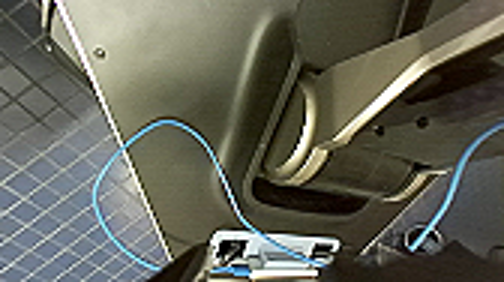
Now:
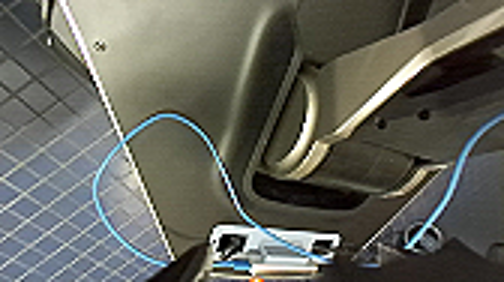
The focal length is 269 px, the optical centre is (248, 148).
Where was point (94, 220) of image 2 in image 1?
[95, 223]
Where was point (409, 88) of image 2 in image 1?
[408, 95]
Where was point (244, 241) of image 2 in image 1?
[244, 246]
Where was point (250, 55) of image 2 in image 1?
[249, 61]
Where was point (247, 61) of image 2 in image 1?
[246, 67]
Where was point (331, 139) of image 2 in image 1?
[331, 145]
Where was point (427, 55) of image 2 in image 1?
[423, 64]
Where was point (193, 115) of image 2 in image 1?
[192, 121]
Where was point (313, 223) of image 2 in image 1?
[313, 228]
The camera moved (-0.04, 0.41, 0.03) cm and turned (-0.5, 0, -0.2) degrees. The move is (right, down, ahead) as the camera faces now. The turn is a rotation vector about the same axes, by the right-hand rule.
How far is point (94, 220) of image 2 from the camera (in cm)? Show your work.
Same point in image 1: (95, 223)
Lens distortion: small
Corrected for the turn = (95, 223) rotated by (0.5, 0, 0.2) degrees = (95, 220)
Shift in x = 95 - 94 = 1 px, too small to triangulate
Depth by eye ≈ 64.7 cm
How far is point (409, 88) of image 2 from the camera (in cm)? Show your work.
Same point in image 1: (408, 95)
Lens distortion: small
Corrected for the turn = (408, 95) rotated by (0.5, 0, 0.2) degrees = (408, 93)
Shift in y = 93 - 88 = 5 px, too small to triangulate
Depth by eye ≈ 20.5 cm
